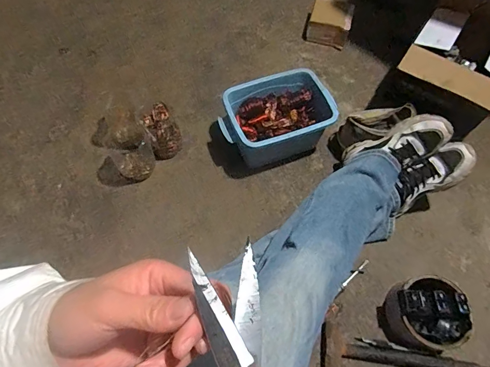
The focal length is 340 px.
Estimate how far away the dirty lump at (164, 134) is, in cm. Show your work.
Opposite edges: (153, 104), (173, 157)
Real size ≈ 15.7 cm
Size in the image = √((173 − 153)² + (157 − 104)²) = 57 px
Distance = focal length × real size ÷ size in the image = 340 × 15.7 ÷ 57 = 93.6 cm
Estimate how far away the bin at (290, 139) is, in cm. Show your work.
Opposite edges: (223, 135), (333, 98)
Real size ≈ 31.1 cm
Size in the image = √((333 − 223)² + (135 − 98)²) = 116 px
Distance = focal length × real size ÷ size in the image = 340 × 31.1 ÷ 116 = 91.2 cm
